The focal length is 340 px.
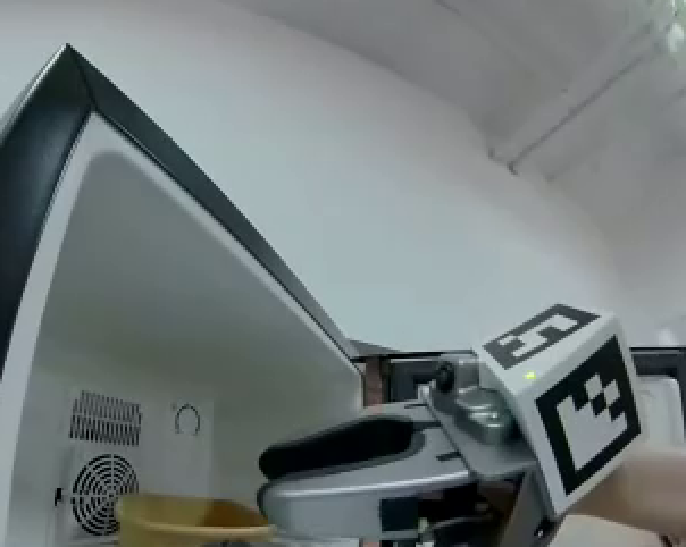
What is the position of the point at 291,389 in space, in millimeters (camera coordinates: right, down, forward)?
(-56, 136, 391)

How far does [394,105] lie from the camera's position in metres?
1.724

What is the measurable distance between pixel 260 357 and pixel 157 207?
0.202 meters

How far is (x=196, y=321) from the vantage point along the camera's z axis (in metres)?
0.223

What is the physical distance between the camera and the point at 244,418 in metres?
0.402

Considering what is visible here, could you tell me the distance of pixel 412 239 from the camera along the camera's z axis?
4.186 feet

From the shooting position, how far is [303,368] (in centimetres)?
33.6

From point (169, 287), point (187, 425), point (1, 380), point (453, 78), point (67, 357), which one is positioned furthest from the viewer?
point (453, 78)

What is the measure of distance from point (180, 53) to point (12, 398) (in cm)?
145.9

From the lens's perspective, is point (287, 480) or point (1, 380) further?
point (287, 480)

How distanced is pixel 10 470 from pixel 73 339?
225 mm

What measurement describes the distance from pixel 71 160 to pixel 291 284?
0.164 m

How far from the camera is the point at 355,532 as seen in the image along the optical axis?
0.139m

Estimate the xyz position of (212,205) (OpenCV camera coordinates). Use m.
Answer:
(-0.059, -0.034, 0.156)

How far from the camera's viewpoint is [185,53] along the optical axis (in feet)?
3.737

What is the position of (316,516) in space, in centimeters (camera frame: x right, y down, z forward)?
(-0.5, 11.3, 13.8)

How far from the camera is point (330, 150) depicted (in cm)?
125.3

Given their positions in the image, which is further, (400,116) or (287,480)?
(400,116)

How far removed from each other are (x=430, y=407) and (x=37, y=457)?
0.990 feet

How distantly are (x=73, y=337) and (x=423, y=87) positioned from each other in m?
2.307

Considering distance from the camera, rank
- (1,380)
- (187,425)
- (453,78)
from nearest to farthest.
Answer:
1. (1,380)
2. (187,425)
3. (453,78)

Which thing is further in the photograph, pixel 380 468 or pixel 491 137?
pixel 491 137

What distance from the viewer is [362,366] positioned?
0.402 metres
